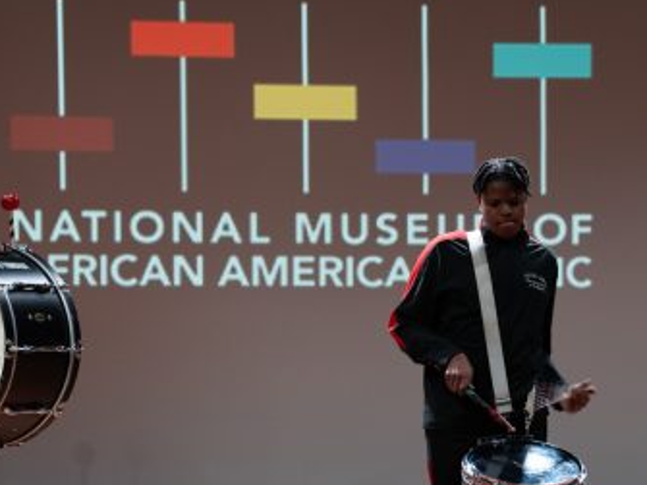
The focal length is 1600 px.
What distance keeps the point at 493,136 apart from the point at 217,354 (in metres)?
1.50

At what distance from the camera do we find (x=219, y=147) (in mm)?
6754

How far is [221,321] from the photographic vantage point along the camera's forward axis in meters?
6.78

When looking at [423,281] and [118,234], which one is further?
[118,234]

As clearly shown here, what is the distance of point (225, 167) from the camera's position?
22.2 feet

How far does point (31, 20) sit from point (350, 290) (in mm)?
1737

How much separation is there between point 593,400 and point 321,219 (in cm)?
141

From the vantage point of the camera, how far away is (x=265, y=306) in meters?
6.80

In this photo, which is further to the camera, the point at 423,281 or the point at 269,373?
the point at 269,373

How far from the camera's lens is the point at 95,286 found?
6682mm

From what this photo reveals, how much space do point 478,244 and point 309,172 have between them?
2459 mm

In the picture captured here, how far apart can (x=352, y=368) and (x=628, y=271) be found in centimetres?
127

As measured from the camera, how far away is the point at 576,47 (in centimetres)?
692

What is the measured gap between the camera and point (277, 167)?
679 cm

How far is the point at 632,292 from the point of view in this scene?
272 inches

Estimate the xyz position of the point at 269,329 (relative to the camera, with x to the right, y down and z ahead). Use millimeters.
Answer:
(-230, 370, 6809)

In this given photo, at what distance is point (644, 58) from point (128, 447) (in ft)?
9.09

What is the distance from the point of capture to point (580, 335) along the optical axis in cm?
692

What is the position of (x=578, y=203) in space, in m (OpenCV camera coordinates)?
(1.10, -0.17, 6.91)

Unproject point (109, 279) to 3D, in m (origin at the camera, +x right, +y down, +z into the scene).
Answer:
(-0.89, 0.15, 6.68)

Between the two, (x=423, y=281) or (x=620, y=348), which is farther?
(x=620, y=348)
